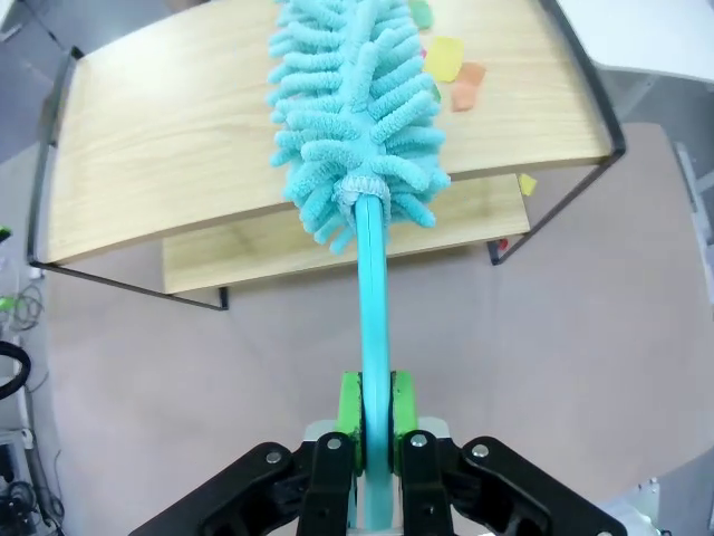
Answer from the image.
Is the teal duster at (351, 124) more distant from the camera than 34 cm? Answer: No
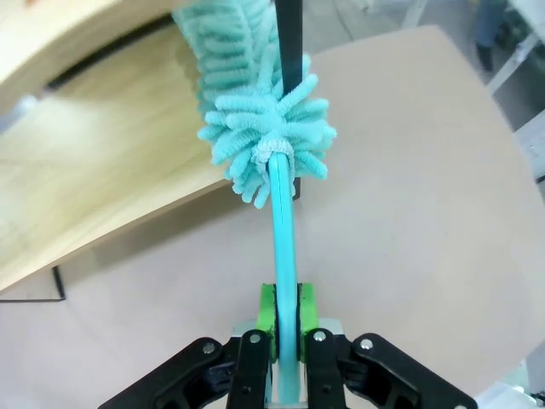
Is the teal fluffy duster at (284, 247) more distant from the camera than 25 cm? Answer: No
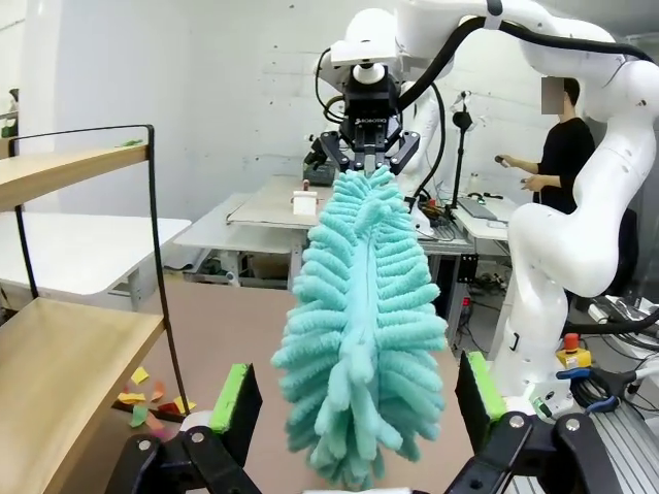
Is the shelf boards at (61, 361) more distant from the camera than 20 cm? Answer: Yes
